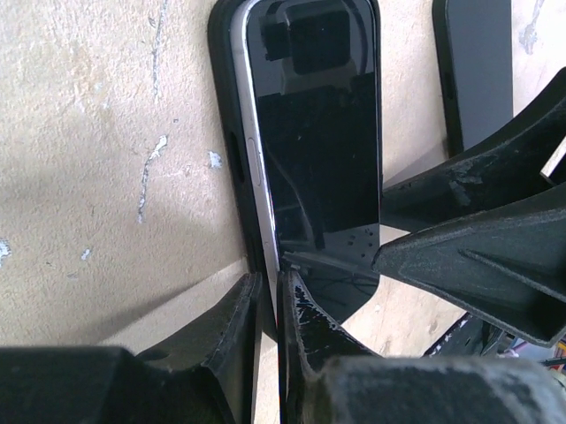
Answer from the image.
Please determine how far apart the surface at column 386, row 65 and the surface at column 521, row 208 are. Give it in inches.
about 3.6 inches
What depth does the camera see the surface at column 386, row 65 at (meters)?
about 0.184 meters
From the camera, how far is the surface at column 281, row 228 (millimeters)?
about 154 millimeters
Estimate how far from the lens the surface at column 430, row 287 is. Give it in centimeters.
about 16.2 centimeters
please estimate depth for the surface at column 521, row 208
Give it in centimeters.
about 14.2 centimeters
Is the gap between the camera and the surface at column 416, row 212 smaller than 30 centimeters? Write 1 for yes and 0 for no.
1
